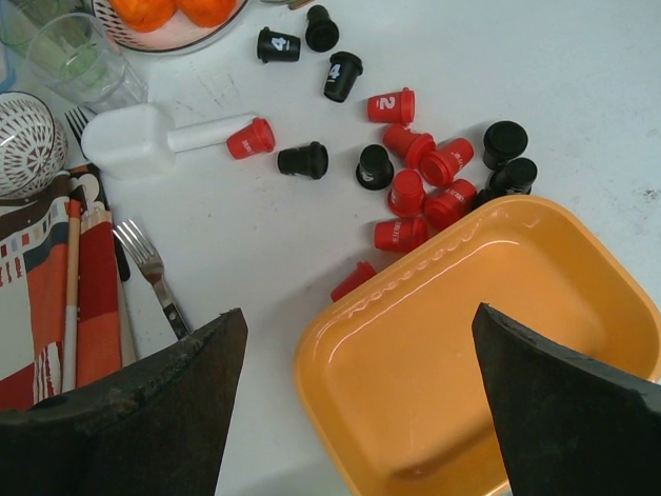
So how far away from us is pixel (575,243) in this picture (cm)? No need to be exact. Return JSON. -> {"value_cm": 31}
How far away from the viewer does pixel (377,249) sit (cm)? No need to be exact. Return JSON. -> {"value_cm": 39}
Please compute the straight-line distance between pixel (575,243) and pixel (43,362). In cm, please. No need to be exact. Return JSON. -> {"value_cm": 45}
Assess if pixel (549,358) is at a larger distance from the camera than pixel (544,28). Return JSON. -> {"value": false}
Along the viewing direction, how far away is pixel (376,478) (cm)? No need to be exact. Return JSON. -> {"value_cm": 32}
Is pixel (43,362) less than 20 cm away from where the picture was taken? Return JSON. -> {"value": false}
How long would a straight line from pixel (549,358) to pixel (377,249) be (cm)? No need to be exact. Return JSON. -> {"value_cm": 30}
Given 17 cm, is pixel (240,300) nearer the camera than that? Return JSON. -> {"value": false}
